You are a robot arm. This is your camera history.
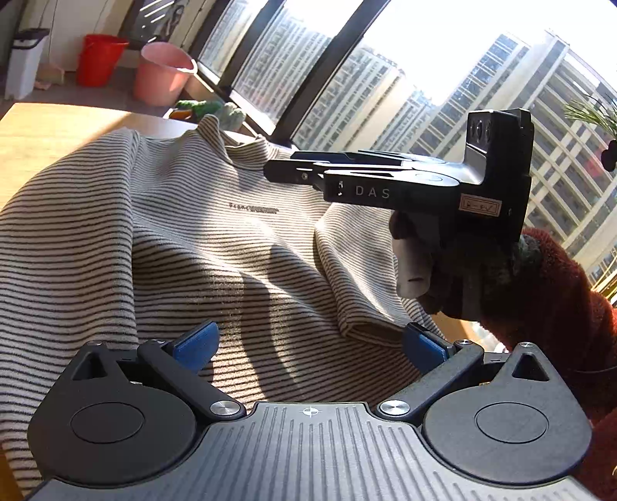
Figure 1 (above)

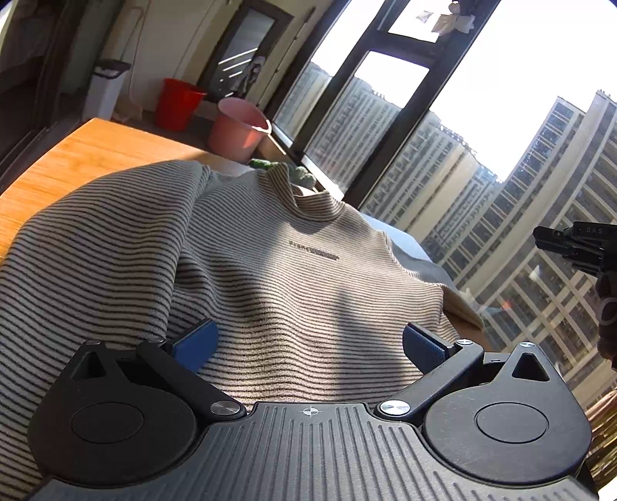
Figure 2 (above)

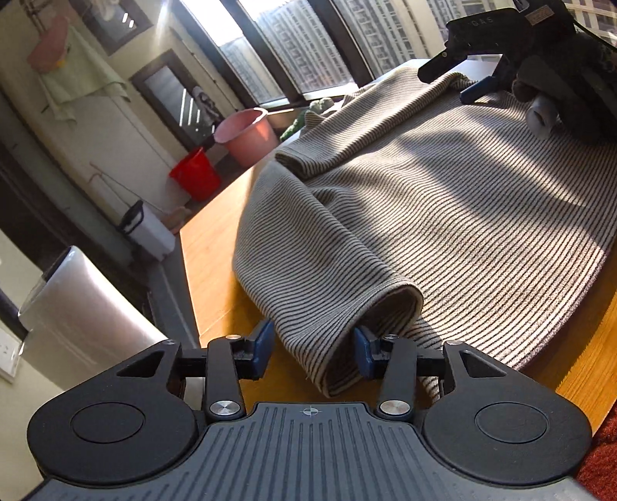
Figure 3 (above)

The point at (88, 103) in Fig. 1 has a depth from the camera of 1081 millimeters.
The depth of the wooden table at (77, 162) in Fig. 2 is 198 millimeters.
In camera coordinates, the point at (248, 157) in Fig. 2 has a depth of 1898 millimeters.
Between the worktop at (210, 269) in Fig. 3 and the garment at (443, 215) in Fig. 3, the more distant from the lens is the worktop.
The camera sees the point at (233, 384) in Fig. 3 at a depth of 72 millimeters.
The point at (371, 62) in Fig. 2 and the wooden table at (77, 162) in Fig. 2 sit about 1791 millimeters from each other.
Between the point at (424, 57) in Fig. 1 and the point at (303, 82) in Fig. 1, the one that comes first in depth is the point at (424, 57) in Fig. 1.
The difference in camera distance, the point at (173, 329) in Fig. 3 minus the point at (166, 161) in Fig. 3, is -842 millimeters.
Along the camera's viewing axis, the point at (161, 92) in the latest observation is 1834 millimeters out.
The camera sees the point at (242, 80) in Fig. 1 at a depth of 1540 millimeters.
